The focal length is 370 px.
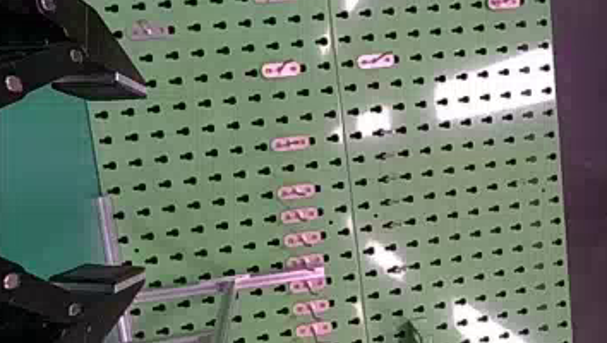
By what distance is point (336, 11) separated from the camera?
2.519 ft

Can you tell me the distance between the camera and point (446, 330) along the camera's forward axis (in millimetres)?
824

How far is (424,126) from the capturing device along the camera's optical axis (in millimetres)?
808

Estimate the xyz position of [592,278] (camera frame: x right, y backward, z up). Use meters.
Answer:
(0.752, -0.949, -0.279)

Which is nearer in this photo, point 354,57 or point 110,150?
point 110,150

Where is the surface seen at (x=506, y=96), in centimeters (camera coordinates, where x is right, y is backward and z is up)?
(45.5, -82.8, 16.6)

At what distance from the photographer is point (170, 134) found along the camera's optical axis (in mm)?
735

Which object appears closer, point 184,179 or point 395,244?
point 184,179

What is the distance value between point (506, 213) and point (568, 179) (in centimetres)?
23.4

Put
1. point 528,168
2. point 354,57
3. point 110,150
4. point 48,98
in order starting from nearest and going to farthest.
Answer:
1. point 48,98
2. point 110,150
3. point 354,57
4. point 528,168

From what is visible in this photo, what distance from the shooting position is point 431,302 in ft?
2.68

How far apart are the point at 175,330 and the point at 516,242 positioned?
774mm

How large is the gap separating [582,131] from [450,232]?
449mm

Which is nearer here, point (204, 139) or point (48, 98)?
point (48, 98)

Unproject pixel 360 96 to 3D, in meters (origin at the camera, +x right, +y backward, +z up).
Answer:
(0.120, -0.780, 0.156)

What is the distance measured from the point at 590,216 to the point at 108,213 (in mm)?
1137

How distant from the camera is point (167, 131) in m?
0.73

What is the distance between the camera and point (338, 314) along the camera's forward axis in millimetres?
792

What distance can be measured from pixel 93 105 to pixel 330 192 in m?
0.50

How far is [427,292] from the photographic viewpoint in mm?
815

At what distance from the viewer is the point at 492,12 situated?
809 millimetres

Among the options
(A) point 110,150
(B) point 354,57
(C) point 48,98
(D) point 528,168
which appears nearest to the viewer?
(C) point 48,98

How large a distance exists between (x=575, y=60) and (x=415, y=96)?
45.1 cm
